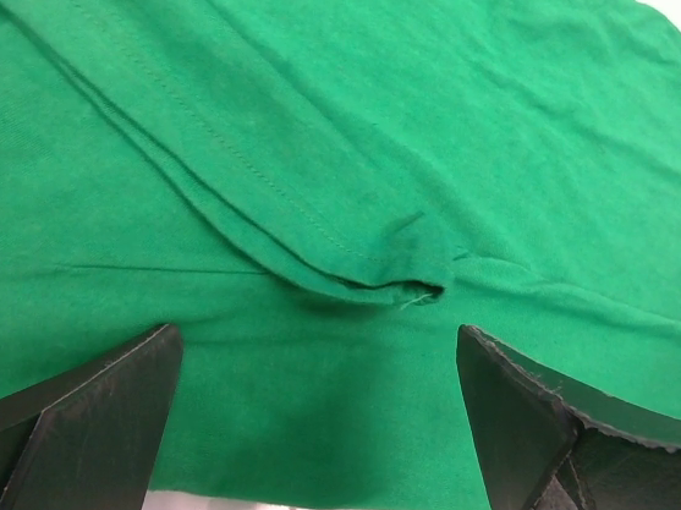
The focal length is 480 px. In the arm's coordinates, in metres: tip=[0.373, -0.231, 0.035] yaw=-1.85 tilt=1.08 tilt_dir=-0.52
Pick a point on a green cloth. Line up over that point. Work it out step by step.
Green cloth: pixel (319, 165)
Where the gripper would land: (292, 338)
Offset right in the image ≈ 0.008 m
Offset up in the image ≈ 0.065 m
Image right, in the arm's axes = (cos(yaw), sin(yaw)) = (cos(-1.85), sin(-1.85)) = (-0.276, -0.961)
Image up, in the arm's axes = (-sin(yaw), cos(yaw)) = (0.961, -0.276)
Move = offset right · image right + offset up · image up = 0.008 · (-0.276, -0.961) + 0.065 · (0.961, -0.276) = (0.060, -0.026) m
New position = tip + move = (0.373, -0.231) + (0.060, -0.026) = (0.433, -0.257) m
Length of the move = √(0.060² + (-0.026)²) = 0.065 m
Lined up to begin with (within 0.02 m)? 0.065 ≥ 0.02, so no
